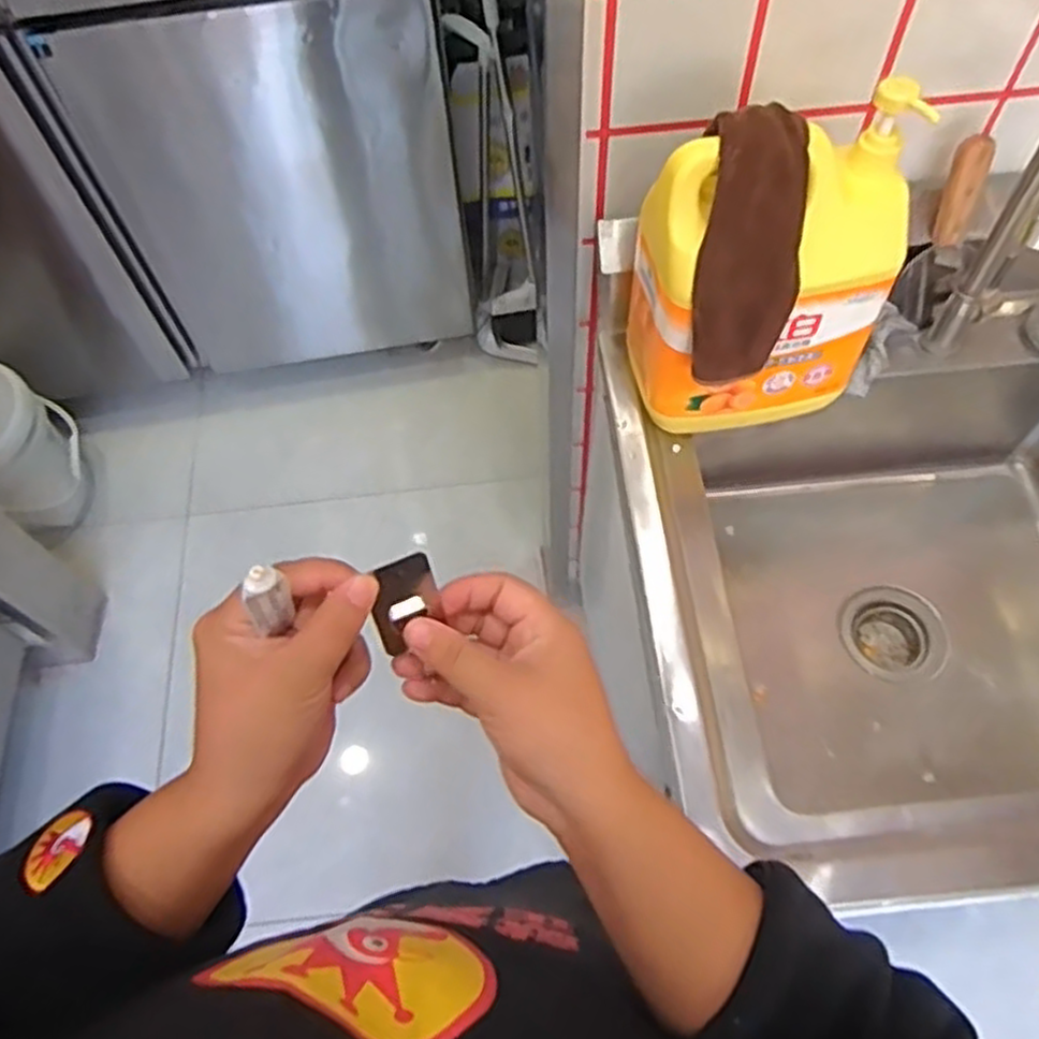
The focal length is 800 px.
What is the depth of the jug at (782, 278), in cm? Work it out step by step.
Edges: (769, 103), (769, 423)
Real size ≈ 26.7 cm
Size in the image = 423 − 103 = 320 px
Depth = focal length × real size / size in the image = 800 × 26.7 / 320 = 66.8 cm
